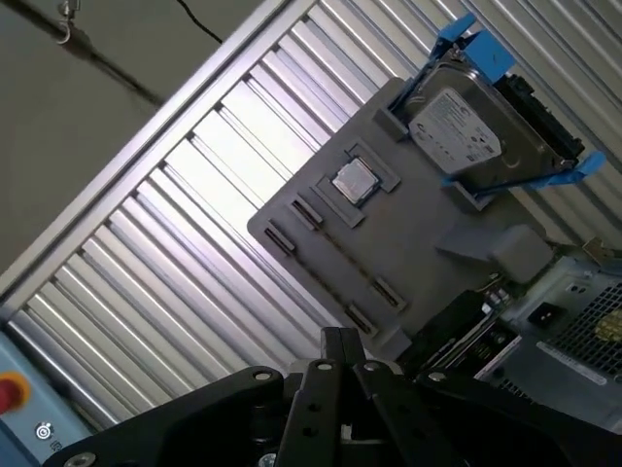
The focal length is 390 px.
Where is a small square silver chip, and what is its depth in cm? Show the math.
Location: (355, 180)
Edge pixels: (342, 167), (368, 193)
Size in the image = √((368 − 342)² + (193 − 167)²) = 37 px
Physical size ≈ 3.4 cm
Depth = focal length × physical size / size in the image = 390 × 3.4 / 37 = 35.8 cm
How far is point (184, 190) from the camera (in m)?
0.372
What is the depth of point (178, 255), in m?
0.376
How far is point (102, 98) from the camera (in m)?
1.024
